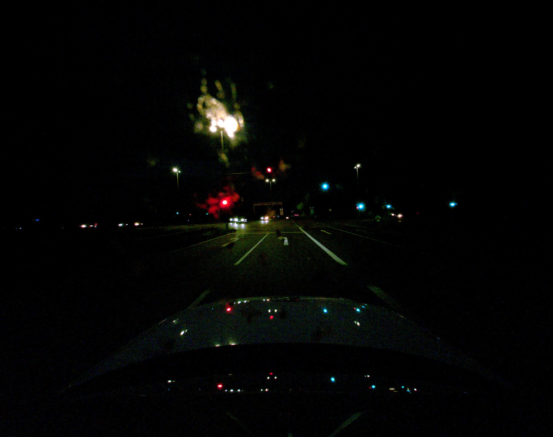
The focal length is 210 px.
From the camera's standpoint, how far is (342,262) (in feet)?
22.2

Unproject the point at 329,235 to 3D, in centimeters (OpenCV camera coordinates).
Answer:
(381, 138, 1592)

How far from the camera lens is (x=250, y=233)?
1976 cm

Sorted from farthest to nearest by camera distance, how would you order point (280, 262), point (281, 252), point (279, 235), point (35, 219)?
1. point (35, 219)
2. point (279, 235)
3. point (281, 252)
4. point (280, 262)

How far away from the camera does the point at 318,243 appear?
38.6 ft

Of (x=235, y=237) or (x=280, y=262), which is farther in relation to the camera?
(x=235, y=237)

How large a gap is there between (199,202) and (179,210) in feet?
80.7

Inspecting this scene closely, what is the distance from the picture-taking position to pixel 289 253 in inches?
342

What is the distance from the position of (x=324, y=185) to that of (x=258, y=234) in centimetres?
1571

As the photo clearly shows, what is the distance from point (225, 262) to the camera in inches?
284

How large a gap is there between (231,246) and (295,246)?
346 cm

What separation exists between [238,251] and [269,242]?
3239 millimetres

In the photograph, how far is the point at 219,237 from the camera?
1620 centimetres

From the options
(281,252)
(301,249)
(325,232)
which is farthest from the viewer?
(325,232)

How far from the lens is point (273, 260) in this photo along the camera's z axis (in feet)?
24.0

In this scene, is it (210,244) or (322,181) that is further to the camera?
(322,181)

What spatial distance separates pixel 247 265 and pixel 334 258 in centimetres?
318

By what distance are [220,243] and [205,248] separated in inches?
64.7

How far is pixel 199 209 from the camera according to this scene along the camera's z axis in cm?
6632

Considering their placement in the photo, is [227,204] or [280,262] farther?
[227,204]

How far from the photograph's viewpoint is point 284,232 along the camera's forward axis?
66.8 feet

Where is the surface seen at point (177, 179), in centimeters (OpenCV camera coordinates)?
(-2110, -768, 4241)

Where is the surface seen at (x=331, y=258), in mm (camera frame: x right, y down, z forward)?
(1865, 1467, 7539)
